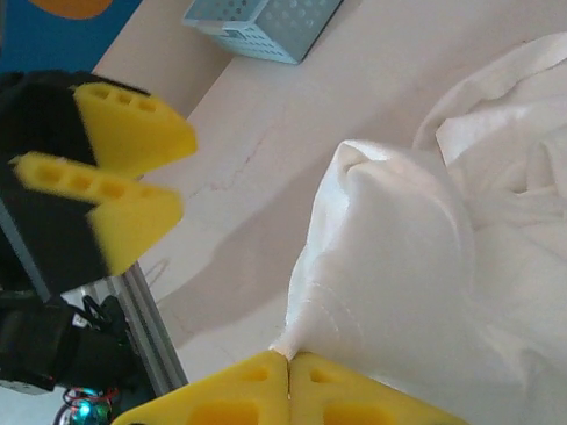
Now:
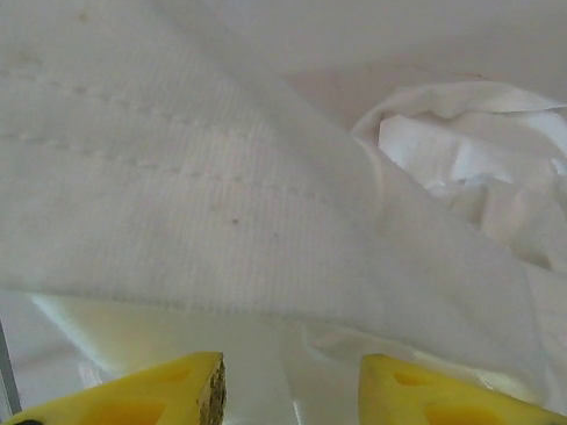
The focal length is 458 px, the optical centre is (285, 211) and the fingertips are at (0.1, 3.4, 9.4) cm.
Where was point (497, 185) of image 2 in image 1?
[558, 138]
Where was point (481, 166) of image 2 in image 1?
[546, 125]
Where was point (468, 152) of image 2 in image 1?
[528, 119]
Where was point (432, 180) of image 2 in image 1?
[500, 161]
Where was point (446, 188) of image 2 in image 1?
[516, 162]
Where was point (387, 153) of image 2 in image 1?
[447, 157]
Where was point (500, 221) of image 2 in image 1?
out of view
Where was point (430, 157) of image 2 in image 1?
[491, 140]
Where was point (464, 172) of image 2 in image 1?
[529, 138]
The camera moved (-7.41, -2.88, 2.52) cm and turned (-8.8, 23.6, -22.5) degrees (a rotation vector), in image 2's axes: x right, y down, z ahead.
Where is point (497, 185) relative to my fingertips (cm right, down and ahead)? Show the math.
Same point in image 1: (558, 138)
Lens distortion: small
Without the rotation = (558, 138) rotated by (8.8, -23.6, 22.5) degrees = (368, 144)
Shift in x = 368 - 497 = -129 px
Pixels from centre = 368 - 285 = 83 px
Depth = (focal length * move right - pixels from centre * move ahead) / shift = (458 * (-7.41) - 83 * 2.52) / (-129) = (-3393.78 - 209.16) / (-129) = -3602.94 / (-129) = 27.9 cm
Right of the camera = (x - centre x) * depth / focal length = (497 - 285) * 27.9 / 458 = 12.9 cm
Down from the camera = (y - centre y) * depth / focal length = (185 - 211) * 27.9 / 458 = -1.6 cm
From the fingertips = (right, down, depth) - fingertips = (12.9, -1.6, 27.9) - (0.1, 3.4, 9.4) = (12.8, -5.0, 18.5) cm
If I closed now, would that point be between the fingertips? no
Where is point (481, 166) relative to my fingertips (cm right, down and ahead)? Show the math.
Same point in image 1: (546, 125)
Lens distortion: small
Without the rotation = (546, 125) rotated by (8.8, -23.6, 22.5) degrees = (364, 129)
Shift in x = 364 - 481 = -117 px
Pixels from centre = 364 - 285 = 79 px
Depth = (focal length * move right - pixels from centre * move ahead) / shift = (458 * (-7.41) - 79 * 2.52) / (-117) = (-3393.78 - 199.08) / (-117) = -3592.86 / (-117) = 30.7 cm
Right of the camera = (x - centre x) * depth / focal length = (481 - 285) * 30.7 / 458 = 13.1 cm
Down from the camera = (y - centre y) * depth / focal length = (166 - 211) * 30.7 / 458 = -3.0 cm
From the fingertips = (right, down, depth) - fingertips = (13.1, -3.0, 30.7) - (0.1, 3.4, 9.4) = (13.0, -6.4, 21.3) cm
If I closed now, would that point be between the fingertips? no
